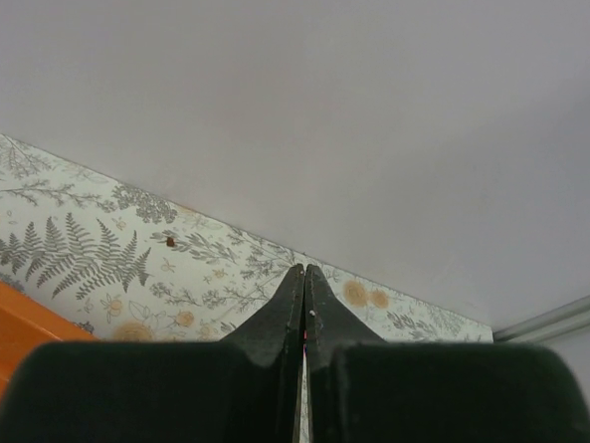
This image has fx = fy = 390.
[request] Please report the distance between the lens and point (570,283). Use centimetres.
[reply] It's 49.3 cm away.
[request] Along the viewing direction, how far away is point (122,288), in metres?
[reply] It's about 0.426 m away.
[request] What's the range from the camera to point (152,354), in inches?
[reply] Around 1.3 in.
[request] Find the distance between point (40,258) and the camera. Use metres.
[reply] I'd estimate 0.410 m.
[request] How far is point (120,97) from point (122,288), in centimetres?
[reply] Approximately 20.0 cm.
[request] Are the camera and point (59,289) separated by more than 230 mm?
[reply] Yep.
